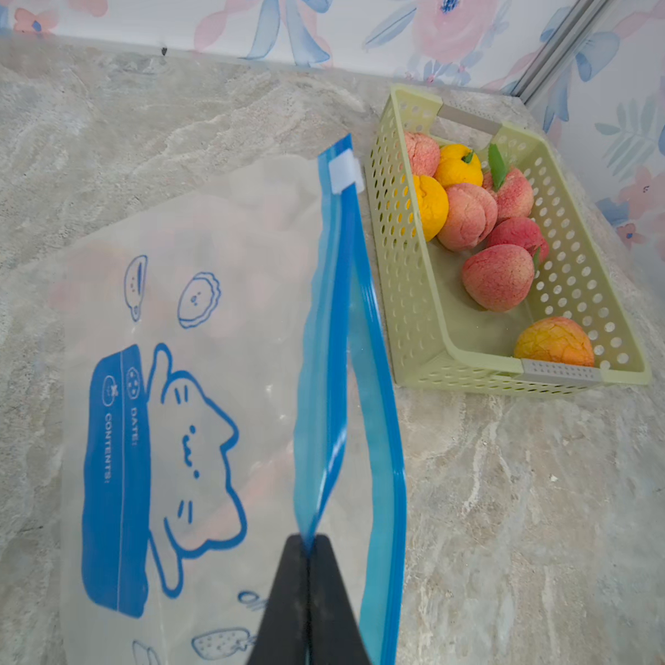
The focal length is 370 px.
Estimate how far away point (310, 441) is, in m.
0.109
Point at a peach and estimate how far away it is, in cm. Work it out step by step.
Position in the image: (500, 271)
Endpoints: (485, 249), (516, 305)
Size in pixels = √((516 − 485)² + (305 − 249)²) = 64 px
Physical size ≈ 6.0 cm
Depth = focal length × physical size / size in pixels = 370 × 6.0 / 64 = 34.7 cm
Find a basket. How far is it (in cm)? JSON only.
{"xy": [425, 317], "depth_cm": 28.3}
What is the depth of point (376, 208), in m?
0.393
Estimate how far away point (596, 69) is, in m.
0.609
